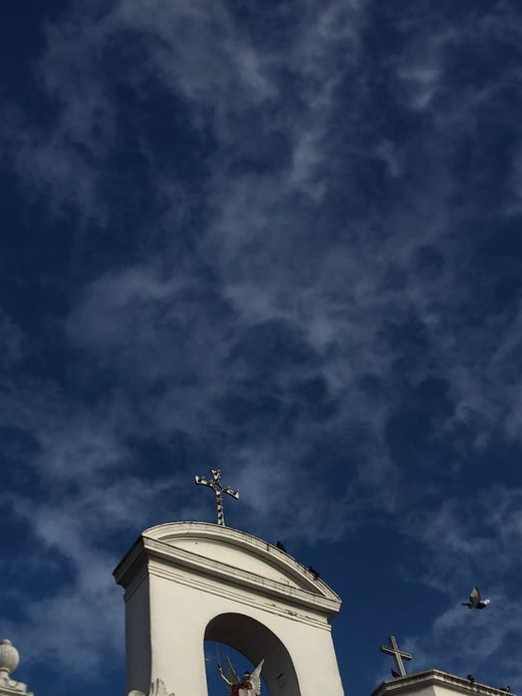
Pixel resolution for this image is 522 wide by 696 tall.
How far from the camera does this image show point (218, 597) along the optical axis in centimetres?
1516

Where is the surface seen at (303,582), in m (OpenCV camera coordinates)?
(0.67, 3.73, 16.59)

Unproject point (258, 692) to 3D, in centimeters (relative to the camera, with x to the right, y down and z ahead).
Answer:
(-4, 487, 1467)

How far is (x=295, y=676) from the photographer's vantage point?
15.1 m

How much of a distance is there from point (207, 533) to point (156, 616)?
211 centimetres

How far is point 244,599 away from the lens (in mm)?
15492

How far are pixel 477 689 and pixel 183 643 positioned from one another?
6.31 m

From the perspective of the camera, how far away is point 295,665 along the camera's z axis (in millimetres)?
15225

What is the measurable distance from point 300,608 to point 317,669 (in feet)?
3.51

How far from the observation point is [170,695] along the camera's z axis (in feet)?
42.6

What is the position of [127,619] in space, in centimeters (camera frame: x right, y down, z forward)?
(-186, 382, 1465)

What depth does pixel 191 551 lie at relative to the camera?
15.4m

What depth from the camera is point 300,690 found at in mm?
14883

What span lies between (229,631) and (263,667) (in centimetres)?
74

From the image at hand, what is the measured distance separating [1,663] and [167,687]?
100 inches

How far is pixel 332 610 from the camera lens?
16.3 m

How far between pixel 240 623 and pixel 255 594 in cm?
51

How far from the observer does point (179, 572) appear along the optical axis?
15009 millimetres
